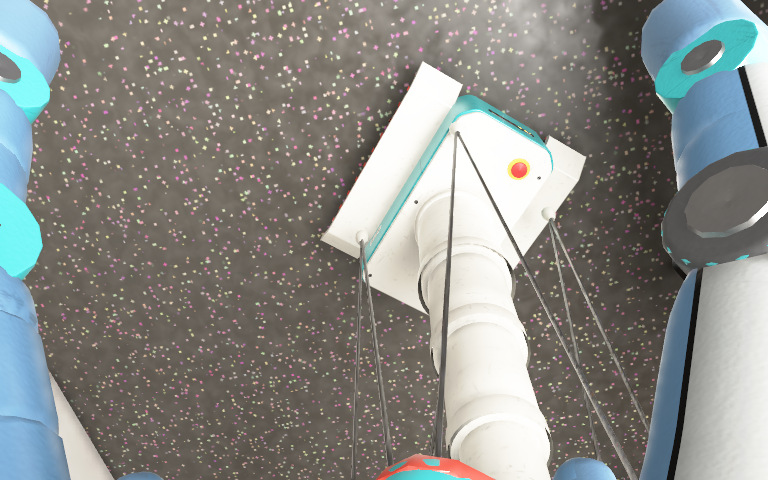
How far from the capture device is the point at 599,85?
1499mm

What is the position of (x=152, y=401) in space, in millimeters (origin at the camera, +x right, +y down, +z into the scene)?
(-691, 482, 1910)

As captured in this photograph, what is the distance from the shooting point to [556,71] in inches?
58.58

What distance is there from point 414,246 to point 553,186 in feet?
1.158

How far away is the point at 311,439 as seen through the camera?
195.8 centimetres

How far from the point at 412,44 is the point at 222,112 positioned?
0.483 meters

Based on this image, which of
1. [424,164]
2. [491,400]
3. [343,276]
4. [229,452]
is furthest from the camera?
[229,452]

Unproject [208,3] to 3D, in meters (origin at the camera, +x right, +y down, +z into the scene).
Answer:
(-0.396, -0.533, 1.441)

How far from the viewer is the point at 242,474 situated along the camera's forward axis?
2.023 m

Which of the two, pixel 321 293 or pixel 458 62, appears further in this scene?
pixel 321 293

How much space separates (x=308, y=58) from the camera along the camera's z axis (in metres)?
1.487

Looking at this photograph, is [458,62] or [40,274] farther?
[40,274]

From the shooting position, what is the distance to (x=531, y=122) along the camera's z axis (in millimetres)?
1539

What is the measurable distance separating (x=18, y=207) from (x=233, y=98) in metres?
1.536

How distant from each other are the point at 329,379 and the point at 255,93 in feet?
2.762

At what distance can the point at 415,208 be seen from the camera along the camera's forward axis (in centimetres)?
138.1

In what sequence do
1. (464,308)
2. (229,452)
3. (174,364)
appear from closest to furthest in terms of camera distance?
(464,308)
(174,364)
(229,452)

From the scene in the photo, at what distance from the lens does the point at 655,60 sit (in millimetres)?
93

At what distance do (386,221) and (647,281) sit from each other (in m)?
0.759

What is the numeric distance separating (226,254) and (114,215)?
0.990ft

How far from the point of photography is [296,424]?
1.935m

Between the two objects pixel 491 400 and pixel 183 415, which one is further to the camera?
pixel 183 415

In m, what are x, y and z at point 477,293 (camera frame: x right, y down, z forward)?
(0.143, 0.082, 0.975)
